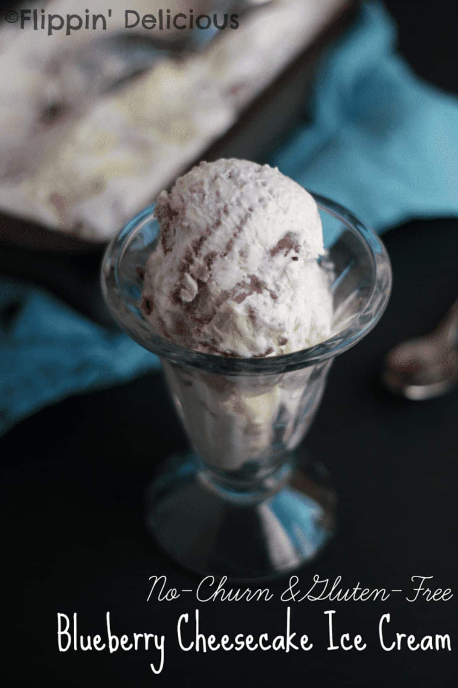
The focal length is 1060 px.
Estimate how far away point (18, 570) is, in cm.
39.8
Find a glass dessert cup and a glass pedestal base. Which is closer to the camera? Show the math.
Glass dessert cup: at (247, 415), depth ≈ 34.8 cm
Glass pedestal base: at (241, 519), depth ≈ 42.3 cm
Compare the depths: 34.8 < 42.3
Closer: glass dessert cup
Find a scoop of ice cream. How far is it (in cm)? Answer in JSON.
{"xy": [239, 263], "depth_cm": 32.7}
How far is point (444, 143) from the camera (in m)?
0.56
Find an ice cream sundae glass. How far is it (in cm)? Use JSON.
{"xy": [246, 356], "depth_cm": 33.2}
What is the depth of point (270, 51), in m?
0.56
